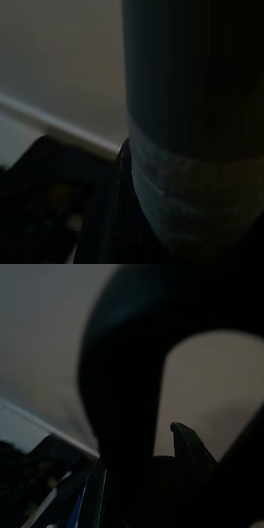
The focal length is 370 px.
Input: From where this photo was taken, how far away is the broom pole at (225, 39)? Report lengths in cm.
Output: approximately 4.4 cm
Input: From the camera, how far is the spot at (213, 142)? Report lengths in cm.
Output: approximately 5.5 cm
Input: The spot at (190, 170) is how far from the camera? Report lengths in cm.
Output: approximately 5.9 cm
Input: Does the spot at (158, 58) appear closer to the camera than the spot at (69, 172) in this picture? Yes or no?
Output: yes
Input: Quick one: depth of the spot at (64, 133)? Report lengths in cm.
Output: approximately 87.1 cm
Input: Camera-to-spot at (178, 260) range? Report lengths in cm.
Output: approximately 6.9 cm
